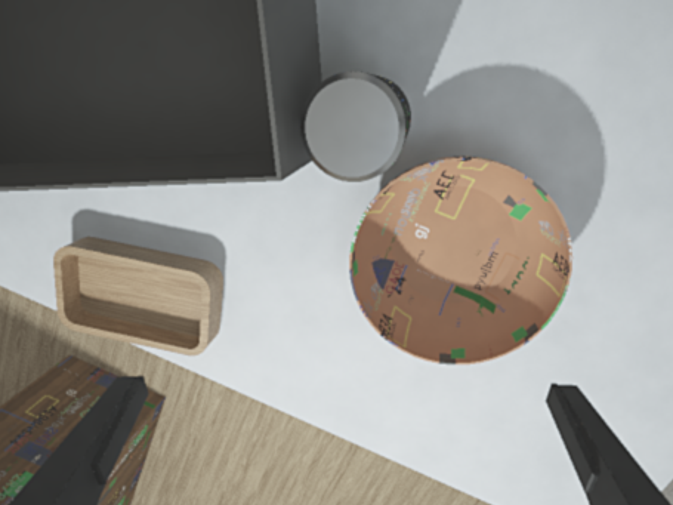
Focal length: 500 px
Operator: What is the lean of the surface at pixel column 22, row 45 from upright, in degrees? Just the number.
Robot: 90
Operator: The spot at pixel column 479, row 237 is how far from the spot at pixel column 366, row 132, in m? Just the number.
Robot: 0.175
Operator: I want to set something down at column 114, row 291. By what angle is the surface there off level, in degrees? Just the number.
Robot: 0
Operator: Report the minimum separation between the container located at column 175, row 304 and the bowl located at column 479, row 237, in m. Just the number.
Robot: 0.141
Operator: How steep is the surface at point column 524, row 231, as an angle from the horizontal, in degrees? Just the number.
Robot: 41
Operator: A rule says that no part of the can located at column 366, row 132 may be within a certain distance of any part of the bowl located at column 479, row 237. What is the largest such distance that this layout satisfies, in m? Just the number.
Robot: 0.013
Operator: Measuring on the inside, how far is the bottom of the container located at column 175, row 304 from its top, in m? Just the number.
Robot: 0.026
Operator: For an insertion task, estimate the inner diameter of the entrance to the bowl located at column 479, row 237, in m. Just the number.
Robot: 0.166
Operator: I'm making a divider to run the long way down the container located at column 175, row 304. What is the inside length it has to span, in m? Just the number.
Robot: 0.141
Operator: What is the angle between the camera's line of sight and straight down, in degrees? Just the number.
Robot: 20
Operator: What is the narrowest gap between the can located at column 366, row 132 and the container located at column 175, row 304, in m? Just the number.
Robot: 0.172
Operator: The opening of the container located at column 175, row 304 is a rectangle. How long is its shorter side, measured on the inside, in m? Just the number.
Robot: 0.075
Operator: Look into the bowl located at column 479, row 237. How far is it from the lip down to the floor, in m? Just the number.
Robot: 0.060
